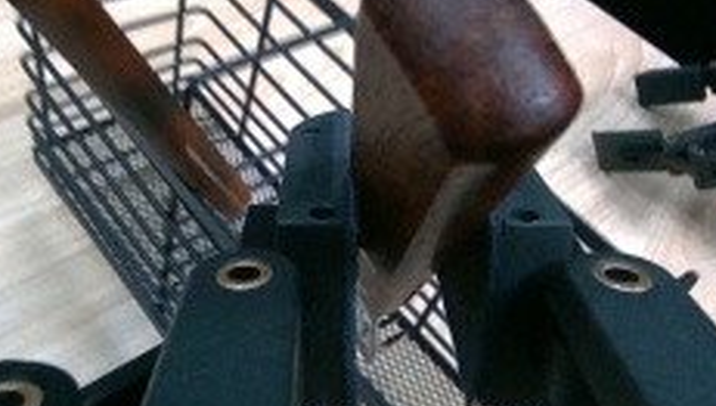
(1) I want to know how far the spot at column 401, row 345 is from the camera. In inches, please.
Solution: 11.7 inches
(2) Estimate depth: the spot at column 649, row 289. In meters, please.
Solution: 0.072 meters
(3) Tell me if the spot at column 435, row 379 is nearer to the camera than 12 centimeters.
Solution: No
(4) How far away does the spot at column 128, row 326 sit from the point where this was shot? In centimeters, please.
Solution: 27.0 centimeters
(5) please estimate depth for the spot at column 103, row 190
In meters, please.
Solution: 0.299 meters
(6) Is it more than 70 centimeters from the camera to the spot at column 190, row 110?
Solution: No
